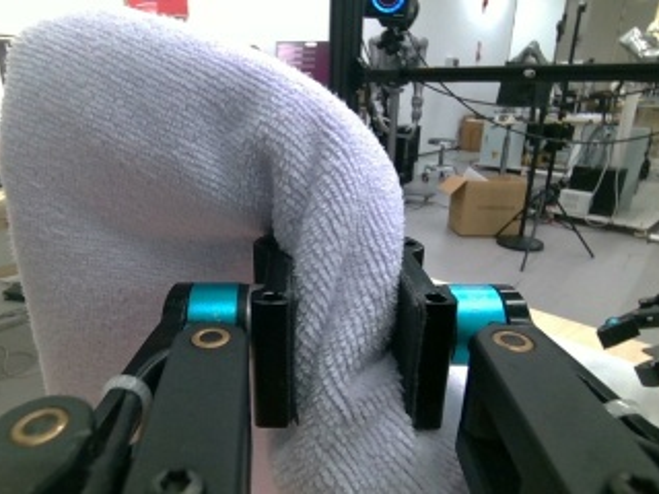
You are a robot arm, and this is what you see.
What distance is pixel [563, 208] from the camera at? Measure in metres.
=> 3.18
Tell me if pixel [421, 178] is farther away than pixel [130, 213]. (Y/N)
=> Y
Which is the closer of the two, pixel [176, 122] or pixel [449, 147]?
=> pixel [176, 122]
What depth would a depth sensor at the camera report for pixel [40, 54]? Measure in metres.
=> 0.08
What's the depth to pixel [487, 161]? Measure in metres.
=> 4.29
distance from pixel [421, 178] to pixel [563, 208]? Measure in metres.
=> 1.65
